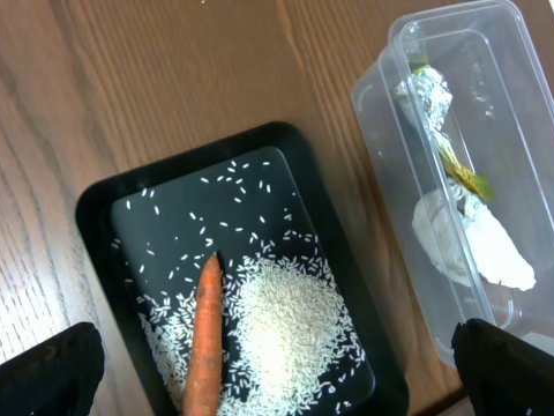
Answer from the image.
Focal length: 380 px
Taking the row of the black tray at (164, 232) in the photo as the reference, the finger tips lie below it.
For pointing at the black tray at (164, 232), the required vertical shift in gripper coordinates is down.
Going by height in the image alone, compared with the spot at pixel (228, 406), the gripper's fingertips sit higher.
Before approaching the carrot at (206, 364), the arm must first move 0.05m to the left and 0.16m down.
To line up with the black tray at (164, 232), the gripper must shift left.
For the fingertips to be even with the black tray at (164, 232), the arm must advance 0.20m.
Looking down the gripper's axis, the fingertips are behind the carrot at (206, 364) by 0.13m.
